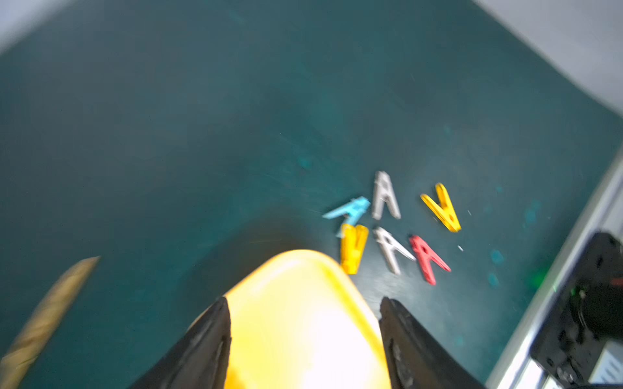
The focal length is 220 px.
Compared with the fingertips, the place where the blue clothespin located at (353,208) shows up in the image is higher.
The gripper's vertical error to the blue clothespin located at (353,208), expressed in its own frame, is 0.057m down.
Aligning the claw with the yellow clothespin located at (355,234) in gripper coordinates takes 0.058m right and 0.082m down.
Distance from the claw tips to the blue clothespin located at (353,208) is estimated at 0.194m.
